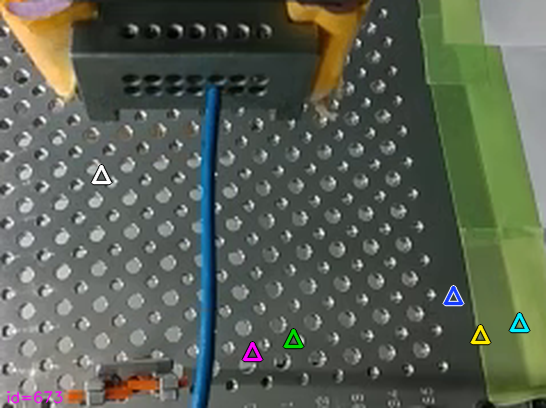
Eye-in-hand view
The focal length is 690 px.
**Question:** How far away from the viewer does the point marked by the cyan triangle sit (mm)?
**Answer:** Its depth is about 420 millimeters.

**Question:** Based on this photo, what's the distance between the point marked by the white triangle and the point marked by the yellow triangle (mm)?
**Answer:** About 238 millimeters, straight-line.

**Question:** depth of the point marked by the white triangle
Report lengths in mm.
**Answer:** Around 398 millimeters.

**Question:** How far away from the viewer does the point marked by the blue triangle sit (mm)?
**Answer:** 417 millimeters or so.

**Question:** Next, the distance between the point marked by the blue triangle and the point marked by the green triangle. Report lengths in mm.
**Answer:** Close to 98 millimeters.

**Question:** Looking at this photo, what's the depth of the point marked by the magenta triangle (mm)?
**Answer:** Around 392 millimeters.

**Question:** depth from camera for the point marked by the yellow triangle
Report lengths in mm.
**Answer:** It's about 415 millimeters away.

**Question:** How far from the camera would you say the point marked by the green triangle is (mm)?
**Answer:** Depth: 397 millimeters.

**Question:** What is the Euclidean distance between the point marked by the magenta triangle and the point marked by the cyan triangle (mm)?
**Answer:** Best guess: 157 millimeters.

